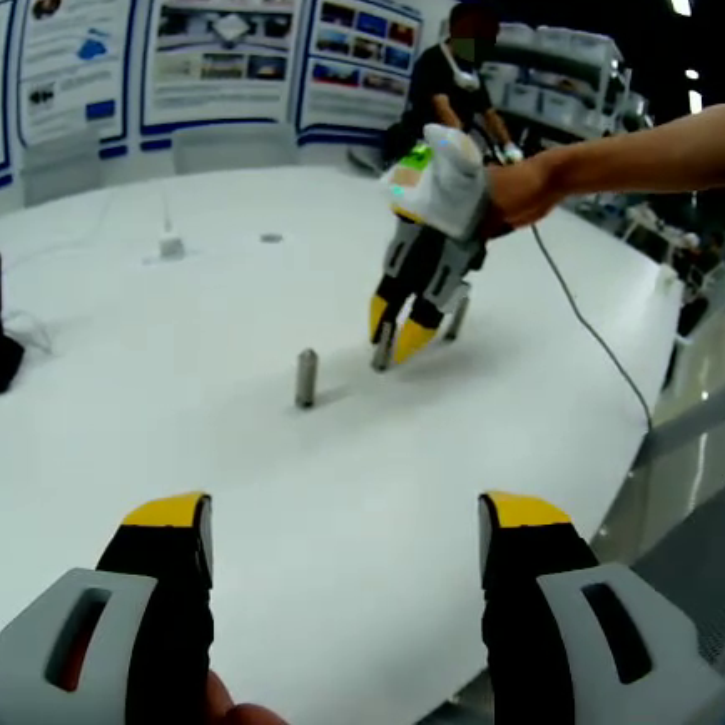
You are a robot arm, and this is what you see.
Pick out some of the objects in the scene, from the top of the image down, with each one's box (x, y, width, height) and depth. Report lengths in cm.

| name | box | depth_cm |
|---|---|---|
| grey chair | [172, 122, 127, 52] | 94.6 |
| white power adapter | [159, 231, 25, 30] | 45.6 |
| silver metal cylinder | [296, 349, 21, 60] | 26.8 |

